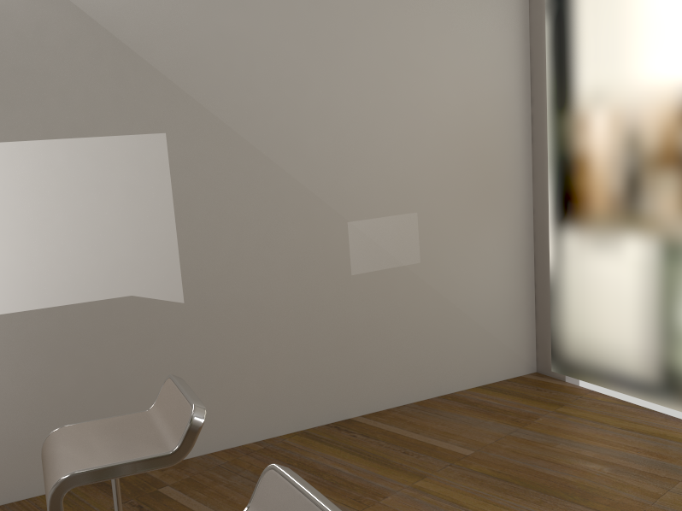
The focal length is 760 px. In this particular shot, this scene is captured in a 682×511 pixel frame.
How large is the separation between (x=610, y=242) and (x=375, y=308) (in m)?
1.37

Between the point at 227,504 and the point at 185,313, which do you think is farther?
the point at 185,313

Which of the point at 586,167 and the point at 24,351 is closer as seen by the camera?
the point at 24,351

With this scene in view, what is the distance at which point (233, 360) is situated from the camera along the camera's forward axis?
3.93 m

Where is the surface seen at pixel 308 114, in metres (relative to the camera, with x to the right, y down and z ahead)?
(-0.17, -0.74, 4.00)

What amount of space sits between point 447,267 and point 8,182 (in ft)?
8.10

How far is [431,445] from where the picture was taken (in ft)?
12.7

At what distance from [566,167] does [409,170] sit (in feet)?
3.12

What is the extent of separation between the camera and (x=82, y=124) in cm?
345

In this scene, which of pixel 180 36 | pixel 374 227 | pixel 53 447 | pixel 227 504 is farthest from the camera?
pixel 374 227

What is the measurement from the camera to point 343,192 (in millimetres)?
4150

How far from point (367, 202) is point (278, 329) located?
2.82 feet

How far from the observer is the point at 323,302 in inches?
164

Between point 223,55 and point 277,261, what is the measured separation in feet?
3.56

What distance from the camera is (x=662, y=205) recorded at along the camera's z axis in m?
3.97

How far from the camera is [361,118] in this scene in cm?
416

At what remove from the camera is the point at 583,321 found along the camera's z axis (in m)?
4.54

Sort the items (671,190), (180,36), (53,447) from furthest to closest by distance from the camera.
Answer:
(671,190)
(180,36)
(53,447)

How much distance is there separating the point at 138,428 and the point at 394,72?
268cm

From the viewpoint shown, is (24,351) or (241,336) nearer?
(24,351)

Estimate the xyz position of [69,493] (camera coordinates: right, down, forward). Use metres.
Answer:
(-1.28, 1.12, 3.52)

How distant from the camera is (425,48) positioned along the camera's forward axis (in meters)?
4.32

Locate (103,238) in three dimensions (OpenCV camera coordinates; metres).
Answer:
(-1.12, -0.08, 3.55)
